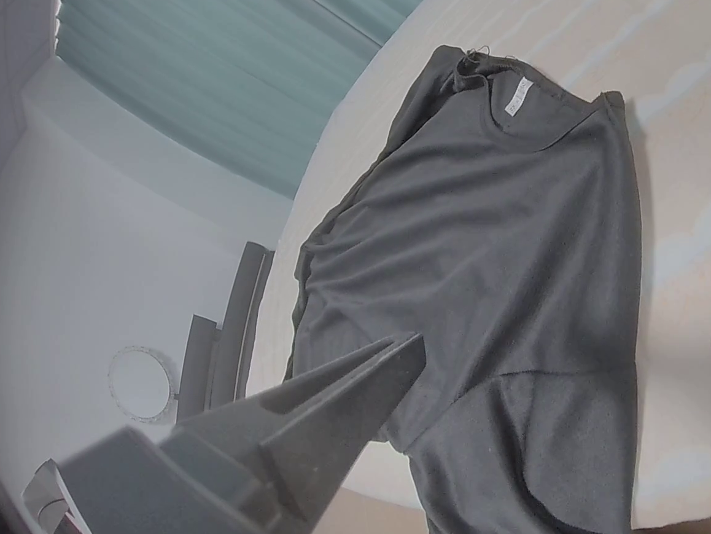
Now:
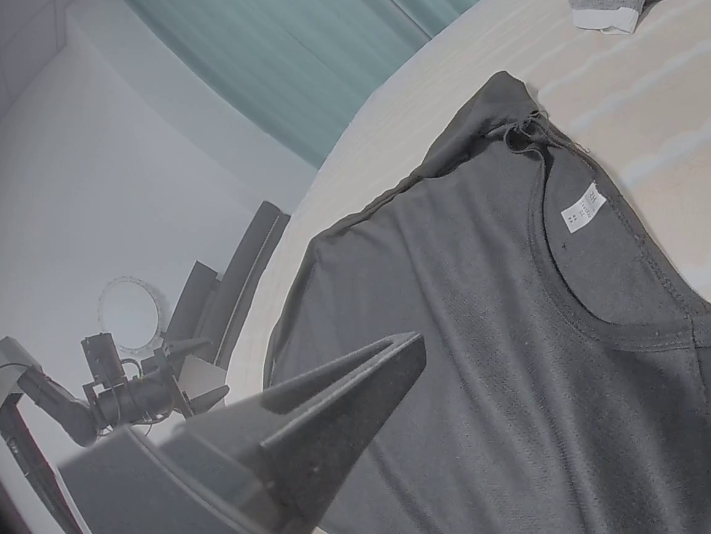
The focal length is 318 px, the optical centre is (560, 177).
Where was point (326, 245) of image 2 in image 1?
[316, 246]
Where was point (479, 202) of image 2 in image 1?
[447, 148]
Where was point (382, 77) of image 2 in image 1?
[340, 94]
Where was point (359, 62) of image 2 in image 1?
[315, 84]
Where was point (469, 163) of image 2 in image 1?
[428, 123]
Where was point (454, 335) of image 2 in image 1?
[441, 253]
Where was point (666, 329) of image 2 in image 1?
[602, 172]
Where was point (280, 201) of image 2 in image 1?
[263, 240]
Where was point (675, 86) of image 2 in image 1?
[593, 14]
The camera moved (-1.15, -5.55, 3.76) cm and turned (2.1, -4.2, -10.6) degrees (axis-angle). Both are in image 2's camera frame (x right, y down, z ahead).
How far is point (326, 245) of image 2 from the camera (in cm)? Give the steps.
Match in image 1: (316, 246)
Lens distortion: too large to triangulate
Depth ≈ 44.6 cm
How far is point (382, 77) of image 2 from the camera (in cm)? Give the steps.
Match in image 1: (340, 94)
Lens distortion: too large to triangulate
Depth ≈ 176.6 cm
